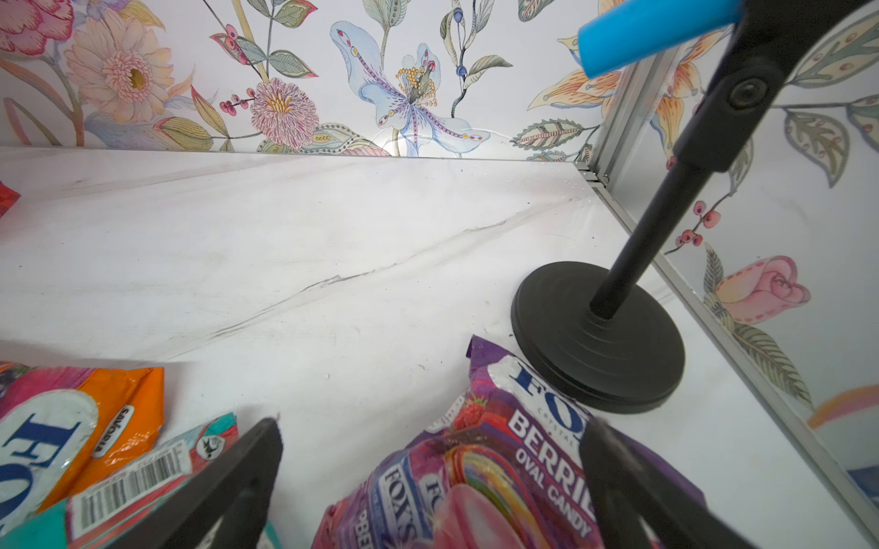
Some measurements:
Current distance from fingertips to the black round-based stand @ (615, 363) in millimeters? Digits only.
155

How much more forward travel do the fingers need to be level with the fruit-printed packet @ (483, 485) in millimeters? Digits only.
10

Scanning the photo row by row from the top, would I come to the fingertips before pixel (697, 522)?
yes

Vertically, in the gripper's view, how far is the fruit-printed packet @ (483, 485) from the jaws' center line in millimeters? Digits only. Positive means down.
+43

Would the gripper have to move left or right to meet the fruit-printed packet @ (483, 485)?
right

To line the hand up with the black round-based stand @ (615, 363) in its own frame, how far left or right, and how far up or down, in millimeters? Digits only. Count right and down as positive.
[+120, +53]

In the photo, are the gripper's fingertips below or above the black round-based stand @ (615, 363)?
below

